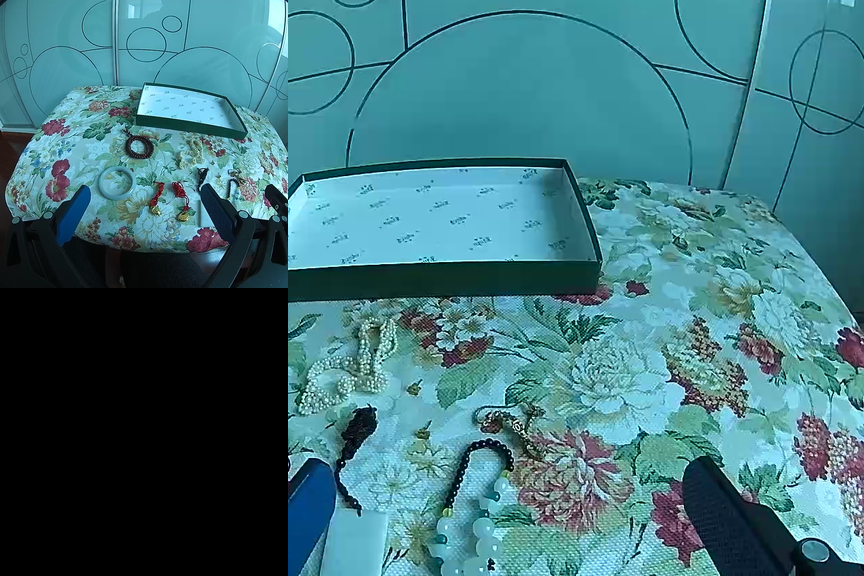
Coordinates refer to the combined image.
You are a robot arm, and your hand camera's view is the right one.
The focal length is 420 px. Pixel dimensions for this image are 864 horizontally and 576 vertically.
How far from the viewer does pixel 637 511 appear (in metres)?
0.220

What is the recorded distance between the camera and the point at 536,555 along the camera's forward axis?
192mm

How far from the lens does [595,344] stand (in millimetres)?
319

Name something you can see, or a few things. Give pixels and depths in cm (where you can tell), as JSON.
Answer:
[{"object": "pearl strand", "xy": [350, 369]}, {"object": "jade bead string", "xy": [473, 536]}, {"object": "empty green box", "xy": [415, 281], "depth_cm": 32.3}]

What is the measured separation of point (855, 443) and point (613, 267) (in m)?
0.274

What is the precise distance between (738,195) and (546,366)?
1.430ft

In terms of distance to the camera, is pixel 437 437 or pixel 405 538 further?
pixel 437 437

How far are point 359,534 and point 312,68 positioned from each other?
0.542 meters

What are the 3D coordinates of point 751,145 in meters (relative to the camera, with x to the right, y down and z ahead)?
(0.292, -0.237, 0.621)

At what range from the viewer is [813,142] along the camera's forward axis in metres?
0.638

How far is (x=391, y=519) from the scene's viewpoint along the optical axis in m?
0.192

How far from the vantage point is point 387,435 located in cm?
23.3

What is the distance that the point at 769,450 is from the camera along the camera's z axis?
0.871 feet

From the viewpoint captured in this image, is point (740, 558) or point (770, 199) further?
point (770, 199)

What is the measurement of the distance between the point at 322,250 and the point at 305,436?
22.0 centimetres

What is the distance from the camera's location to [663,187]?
1.853 feet

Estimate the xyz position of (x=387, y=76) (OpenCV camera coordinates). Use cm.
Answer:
(-22.7, -28.3, 45.5)
